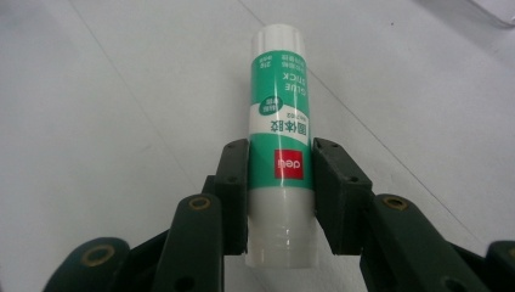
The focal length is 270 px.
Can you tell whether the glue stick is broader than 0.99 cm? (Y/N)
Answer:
Y
